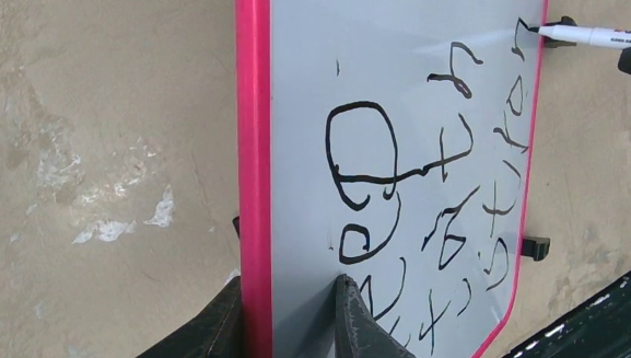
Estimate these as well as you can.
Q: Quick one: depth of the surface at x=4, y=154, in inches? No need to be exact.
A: 12
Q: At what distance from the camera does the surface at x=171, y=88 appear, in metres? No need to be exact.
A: 0.31
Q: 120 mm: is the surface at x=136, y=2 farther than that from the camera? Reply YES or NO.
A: YES
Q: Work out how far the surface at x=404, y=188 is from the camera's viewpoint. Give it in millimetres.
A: 175
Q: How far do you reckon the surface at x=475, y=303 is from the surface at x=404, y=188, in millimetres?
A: 131
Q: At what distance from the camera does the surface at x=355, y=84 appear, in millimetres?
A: 143
